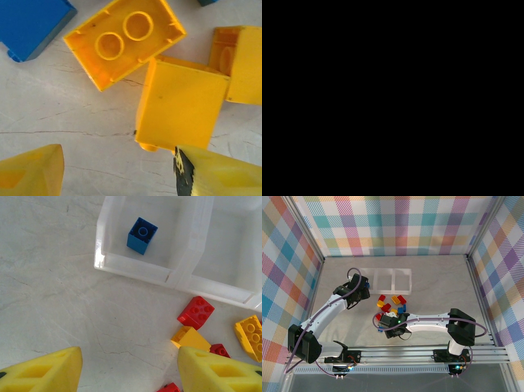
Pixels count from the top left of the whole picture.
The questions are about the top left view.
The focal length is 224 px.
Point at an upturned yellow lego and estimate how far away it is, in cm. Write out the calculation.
Pixel: (124, 31)
Endpoints: (80, 64), (168, 4)
Span in the image = sqrt((168 - 80)^2 + (64 - 4)^2) = 107 px
Actual span ≈ 4.7 cm
Depth = focal length * actual span / span in the image = 224 * 4.7 / 107 = 9.8 cm
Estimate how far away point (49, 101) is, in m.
0.135
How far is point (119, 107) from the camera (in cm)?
13.1
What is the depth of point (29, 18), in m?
0.112
